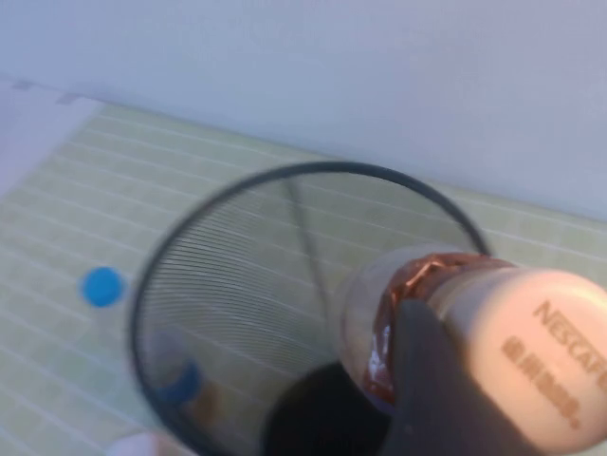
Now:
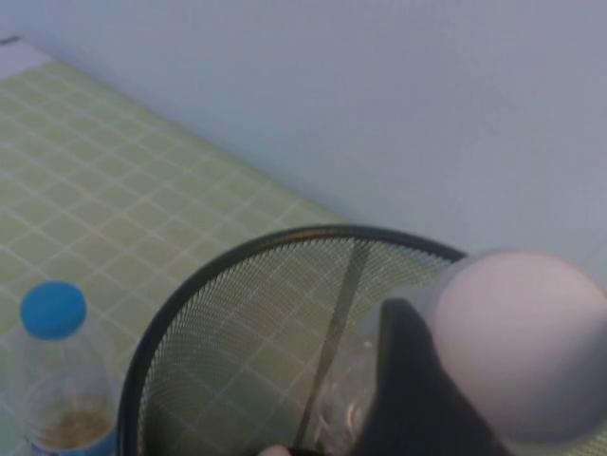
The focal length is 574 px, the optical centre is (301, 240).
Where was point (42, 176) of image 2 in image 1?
[114, 200]
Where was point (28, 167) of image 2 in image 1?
[103, 196]
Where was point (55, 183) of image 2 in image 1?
[124, 203]
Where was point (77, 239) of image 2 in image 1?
[148, 241]
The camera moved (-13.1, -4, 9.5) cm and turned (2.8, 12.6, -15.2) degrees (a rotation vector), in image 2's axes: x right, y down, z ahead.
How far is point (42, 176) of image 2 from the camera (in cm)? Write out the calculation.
Match in image 1: (114, 200)
Lens distortion: small
Corrected for the turn = (114, 200) rotated by (-2.8, -12.6, 15.2) degrees = (-20, 155)
Parallax in x = -20 - 42 = -62 px
Pixels from centre = -20 - 301 = -321 px
Depth = (focal length * move right - pixels from centre * move ahead) / parallax = (574 * (-13.1) - (-321) * 9.5) / (-62) = (-7519.4 - (-3049.5)) / (-62) = -4469.9 / (-62) = 72.1 cm
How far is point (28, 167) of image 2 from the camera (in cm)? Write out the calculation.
Match in image 1: (103, 196)
Lens distortion: small
Corrected for the turn = (103, 196) rotated by (-2.8, -12.6, 15.2) degrees = (-32, 148)
Parallax in x = -32 - 28 = -60 px
Pixels from centre = -32 - 301 = -333 px
Depth = (focal length * move right - pixels from centre * move ahead) / parallax = (574 * (-13.1) - (-333) * 9.5) / (-60) = (-7519.4 - (-3163.5)) / (-60) = -4355.9 / (-60) = 72.6 cm
